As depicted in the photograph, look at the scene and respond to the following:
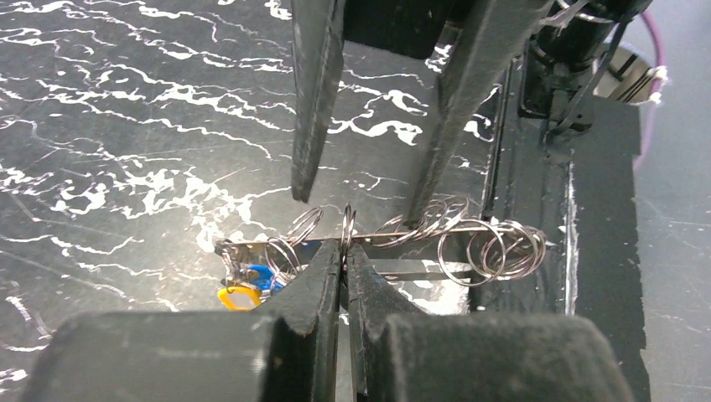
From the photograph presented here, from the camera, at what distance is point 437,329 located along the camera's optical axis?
0.106ft

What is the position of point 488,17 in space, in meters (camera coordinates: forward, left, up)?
(0.101, -0.039, 0.053)

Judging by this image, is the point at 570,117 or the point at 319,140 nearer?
the point at 319,140

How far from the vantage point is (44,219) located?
0.298 meters

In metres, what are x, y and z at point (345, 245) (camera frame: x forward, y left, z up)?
(0.145, 0.001, -0.017)

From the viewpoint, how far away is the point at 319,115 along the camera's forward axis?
0.116 m

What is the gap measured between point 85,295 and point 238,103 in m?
0.211

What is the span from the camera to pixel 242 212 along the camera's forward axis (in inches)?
11.90

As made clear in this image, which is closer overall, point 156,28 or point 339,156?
point 339,156

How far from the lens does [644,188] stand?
0.317 m

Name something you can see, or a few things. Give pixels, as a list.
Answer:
- wire ring (347, 224)

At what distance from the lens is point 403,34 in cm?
15.0

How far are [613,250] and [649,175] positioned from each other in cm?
9.4

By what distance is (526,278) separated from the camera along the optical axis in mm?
281

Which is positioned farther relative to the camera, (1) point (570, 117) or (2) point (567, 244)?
(1) point (570, 117)

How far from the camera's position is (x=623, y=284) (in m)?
0.276

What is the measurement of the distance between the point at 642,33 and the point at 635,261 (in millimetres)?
301

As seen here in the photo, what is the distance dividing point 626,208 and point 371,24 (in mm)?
289
